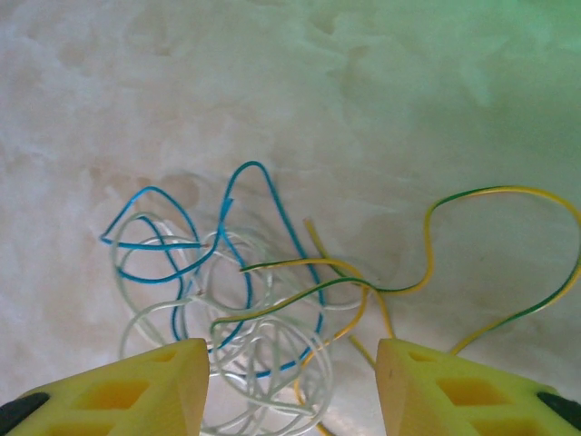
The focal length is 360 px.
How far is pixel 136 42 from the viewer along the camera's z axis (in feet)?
0.63

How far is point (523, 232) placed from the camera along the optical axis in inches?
4.80

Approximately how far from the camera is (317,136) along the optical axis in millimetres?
151

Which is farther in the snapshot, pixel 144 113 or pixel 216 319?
pixel 144 113

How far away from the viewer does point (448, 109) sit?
0.13m

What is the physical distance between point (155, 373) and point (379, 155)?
0.11 meters

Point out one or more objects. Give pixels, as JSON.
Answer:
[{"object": "cables", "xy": [246, 291]}]

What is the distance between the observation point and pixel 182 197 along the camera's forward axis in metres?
0.17

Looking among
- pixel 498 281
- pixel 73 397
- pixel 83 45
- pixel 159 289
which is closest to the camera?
pixel 73 397

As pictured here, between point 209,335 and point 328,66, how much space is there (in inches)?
5.16

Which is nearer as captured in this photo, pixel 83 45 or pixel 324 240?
pixel 324 240

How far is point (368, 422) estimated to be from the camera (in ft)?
0.45

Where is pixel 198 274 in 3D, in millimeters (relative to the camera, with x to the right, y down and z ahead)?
(-44, 25, 170)

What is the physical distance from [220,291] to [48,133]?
151 mm

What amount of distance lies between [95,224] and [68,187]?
31 mm

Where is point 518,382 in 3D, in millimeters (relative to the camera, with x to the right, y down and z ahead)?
(43, 31, 67)

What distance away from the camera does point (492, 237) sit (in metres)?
0.12

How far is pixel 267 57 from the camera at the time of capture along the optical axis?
0.16 metres
